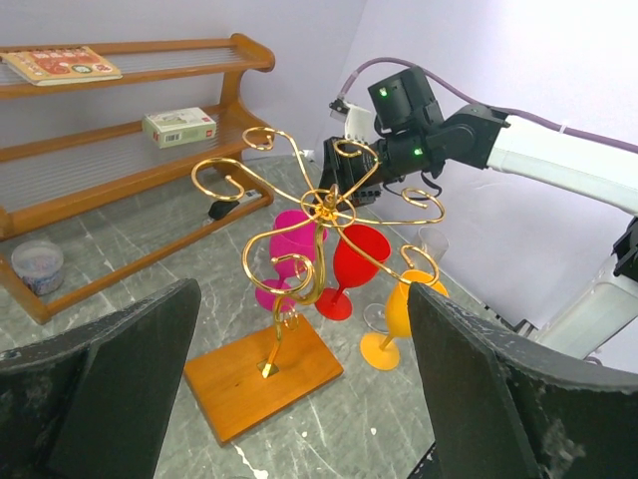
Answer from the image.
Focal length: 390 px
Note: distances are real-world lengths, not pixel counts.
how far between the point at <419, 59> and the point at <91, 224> 74.3 cm.
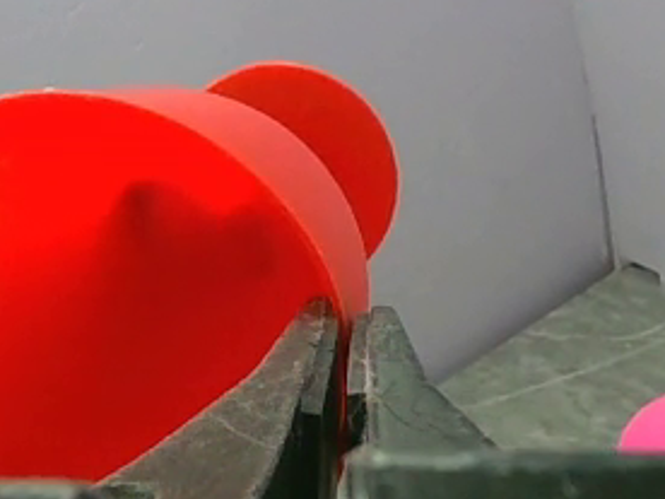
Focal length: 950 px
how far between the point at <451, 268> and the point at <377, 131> 66.0 cm.
